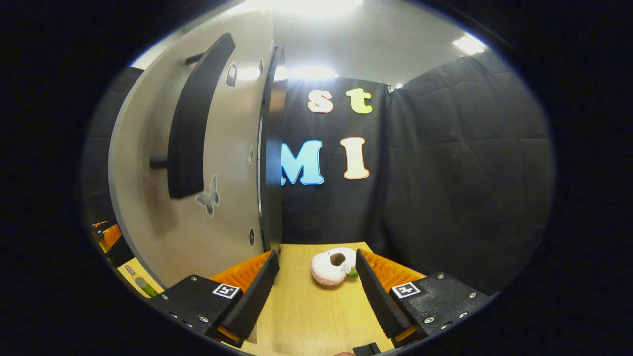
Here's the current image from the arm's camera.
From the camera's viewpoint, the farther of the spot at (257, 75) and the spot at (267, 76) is the spot at (267, 76).
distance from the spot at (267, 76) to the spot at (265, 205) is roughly 0.390 m
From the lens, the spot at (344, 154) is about 0.952 m away.
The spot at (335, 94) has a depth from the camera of 1.011 m.
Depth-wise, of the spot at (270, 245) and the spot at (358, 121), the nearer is the spot at (270, 245).
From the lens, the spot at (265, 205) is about 0.368 m away.
